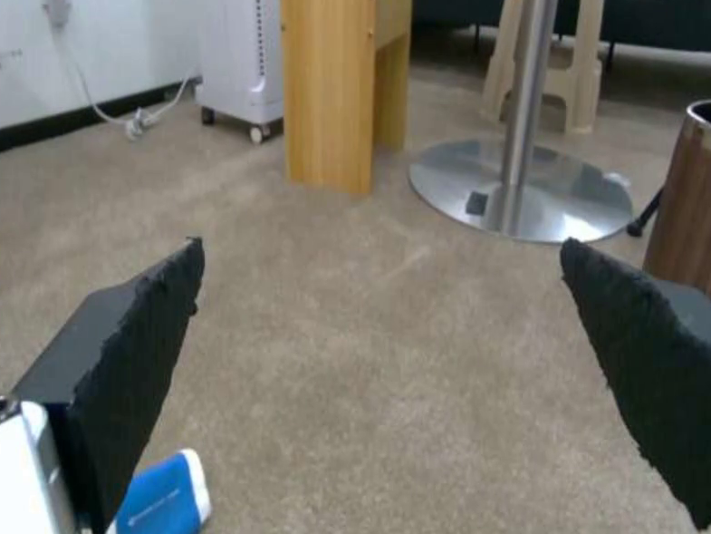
does the camera sit more than 0.8m from pixel (562, 136)
Reply YES or NO.
YES.

how far away is pixel (55, 182) from the camera in this shot
Around 1.11m.

Estimate how far from the lens pixel (450, 130) is.
Around 1.51m.

For this image, determine the depth of pixel (38, 69).
Around 1.30m.

More than 5m between the camera and pixel (469, 58)? Reply YES or NO.
NO.

What's the distance from my viewpoint to pixel (256, 140)?
Around 1.36m.

Estimate the camera's range to pixel (272, 42).
Around 1.28m.

